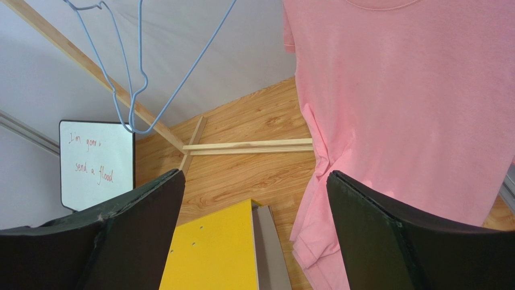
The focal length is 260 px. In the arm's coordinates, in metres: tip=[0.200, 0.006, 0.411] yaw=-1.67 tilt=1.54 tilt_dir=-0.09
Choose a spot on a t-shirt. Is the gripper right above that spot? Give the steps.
T-shirt: pixel (404, 73)
Where the gripper would land: (350, 285)
Error right in the image ≈ 0.141 m
Error up in the image ≈ 0.184 m
Image right, in the arm's axes = (cos(yaw), sin(yaw)) = (cos(-1.67), sin(-1.67)) = (-0.099, -0.995)
Image up, in the arm's axes = (-sin(yaw), cos(yaw)) = (0.995, -0.099)
Move = error right × image right + error up × image up = 0.141 × (-0.099, -0.995) + 0.184 × (0.995, -0.099) = (0.169, -0.159) m
Target = tip + move = (0.200, 0.006) + (0.169, -0.159) = (0.369, -0.153) m
Distance to move = √(0.169² + (-0.159)²) = 0.232 m
Lined up (within 0.02 m)? 0.232 ≥ 0.02, so no
